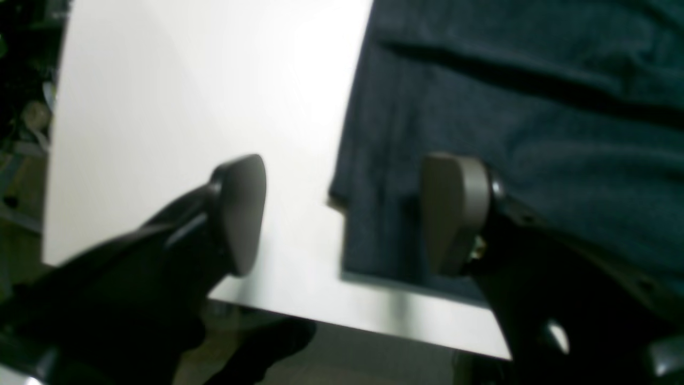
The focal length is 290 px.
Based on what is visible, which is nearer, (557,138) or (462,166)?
(462,166)

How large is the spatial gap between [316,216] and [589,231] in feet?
0.431

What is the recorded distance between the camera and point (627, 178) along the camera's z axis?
0.130m

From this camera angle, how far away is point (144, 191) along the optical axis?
0.174 m

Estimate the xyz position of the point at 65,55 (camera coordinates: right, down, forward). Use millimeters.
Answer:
(-181, -90, 183)

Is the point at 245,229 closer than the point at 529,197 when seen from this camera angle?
Yes

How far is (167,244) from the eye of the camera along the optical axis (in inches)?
2.55

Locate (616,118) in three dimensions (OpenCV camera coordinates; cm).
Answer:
(12.4, -3.6, 13.2)

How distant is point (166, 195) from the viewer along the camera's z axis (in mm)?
171

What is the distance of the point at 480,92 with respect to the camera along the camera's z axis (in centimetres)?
14.0

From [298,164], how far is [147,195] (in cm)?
9.7

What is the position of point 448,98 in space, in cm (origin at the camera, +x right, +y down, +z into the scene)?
(4.9, -4.8, 14.2)

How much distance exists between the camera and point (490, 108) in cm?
14.0

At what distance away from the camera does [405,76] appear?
14.6cm

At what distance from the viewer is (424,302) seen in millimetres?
150

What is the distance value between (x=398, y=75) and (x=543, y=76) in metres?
0.066

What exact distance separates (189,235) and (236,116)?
11.0cm

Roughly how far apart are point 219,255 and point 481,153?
0.122 m

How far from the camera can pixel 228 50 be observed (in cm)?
16.4

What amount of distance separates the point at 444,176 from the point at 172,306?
7.9cm

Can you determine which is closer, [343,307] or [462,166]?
[462,166]
